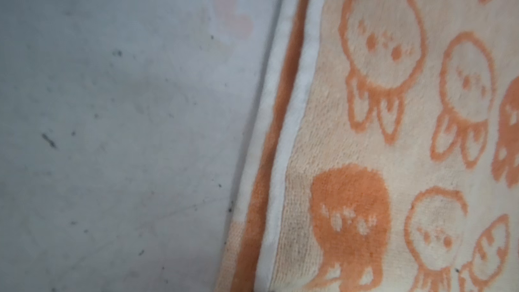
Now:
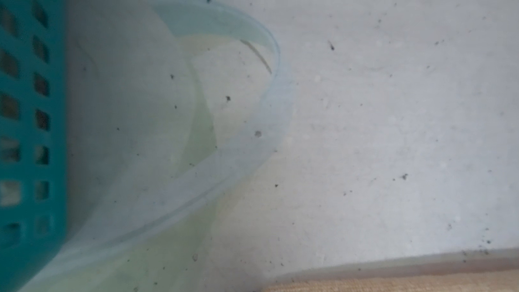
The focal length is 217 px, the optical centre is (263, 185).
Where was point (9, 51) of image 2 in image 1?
out of view
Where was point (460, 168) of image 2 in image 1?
out of view
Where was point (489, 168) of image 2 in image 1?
out of view
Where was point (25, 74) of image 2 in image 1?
out of view
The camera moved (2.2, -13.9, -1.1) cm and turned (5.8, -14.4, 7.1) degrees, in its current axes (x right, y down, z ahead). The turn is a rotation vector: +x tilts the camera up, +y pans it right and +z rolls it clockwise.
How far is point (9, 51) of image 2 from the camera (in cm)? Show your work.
Same point in image 1: out of view, so can't triangulate
Depth ≈ 5.7 cm
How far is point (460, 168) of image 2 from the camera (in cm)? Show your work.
Same point in image 1: out of view, so can't triangulate
Depth ≈ 10.7 cm
